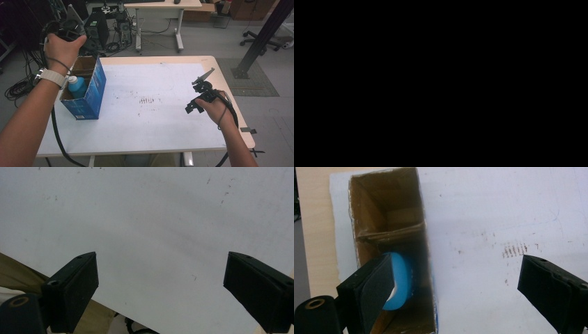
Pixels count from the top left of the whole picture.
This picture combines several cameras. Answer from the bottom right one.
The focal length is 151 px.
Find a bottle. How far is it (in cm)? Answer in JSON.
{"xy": [399, 282], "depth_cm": 21.1}
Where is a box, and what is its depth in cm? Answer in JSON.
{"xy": [387, 219], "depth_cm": 36.9}
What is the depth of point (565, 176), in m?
0.42
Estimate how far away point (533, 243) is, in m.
0.40
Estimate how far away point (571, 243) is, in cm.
41.1
